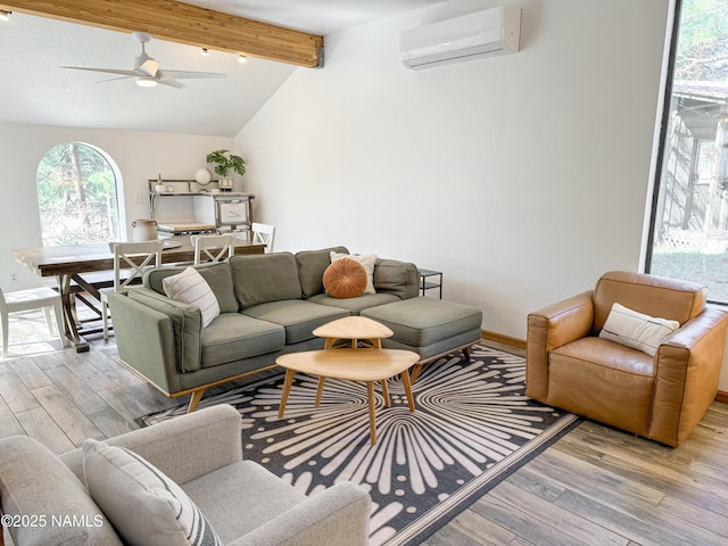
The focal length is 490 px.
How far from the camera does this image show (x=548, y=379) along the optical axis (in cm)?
305

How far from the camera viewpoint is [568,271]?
3.84 metres

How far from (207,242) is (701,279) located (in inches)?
156

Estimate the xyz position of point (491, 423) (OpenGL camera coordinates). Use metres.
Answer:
(0.76, -0.89, -2.90)

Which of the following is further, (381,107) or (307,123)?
(307,123)

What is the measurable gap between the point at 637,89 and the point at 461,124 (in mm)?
1428

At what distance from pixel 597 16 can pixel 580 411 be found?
2.71m

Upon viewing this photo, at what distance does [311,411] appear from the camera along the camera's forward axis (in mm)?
3031

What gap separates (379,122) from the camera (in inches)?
199

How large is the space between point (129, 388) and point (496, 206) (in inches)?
126

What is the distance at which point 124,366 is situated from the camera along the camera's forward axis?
342 centimetres

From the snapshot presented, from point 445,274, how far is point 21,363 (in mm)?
3633

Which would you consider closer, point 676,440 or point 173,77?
point 676,440

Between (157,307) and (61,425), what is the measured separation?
86 centimetres

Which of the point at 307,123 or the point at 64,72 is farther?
the point at 307,123

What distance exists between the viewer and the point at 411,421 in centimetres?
291

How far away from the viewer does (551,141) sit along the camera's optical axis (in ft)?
12.5

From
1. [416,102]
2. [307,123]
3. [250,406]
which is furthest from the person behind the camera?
[307,123]

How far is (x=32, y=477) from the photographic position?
3.50 feet

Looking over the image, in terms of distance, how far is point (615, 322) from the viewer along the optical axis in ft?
10.2

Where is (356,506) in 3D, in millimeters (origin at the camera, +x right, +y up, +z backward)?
(-19, -607, -1270)

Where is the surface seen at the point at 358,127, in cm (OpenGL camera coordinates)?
(-6, 156, -527)

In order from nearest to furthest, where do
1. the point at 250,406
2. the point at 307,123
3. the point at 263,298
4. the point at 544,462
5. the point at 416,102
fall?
the point at 544,462, the point at 250,406, the point at 263,298, the point at 416,102, the point at 307,123
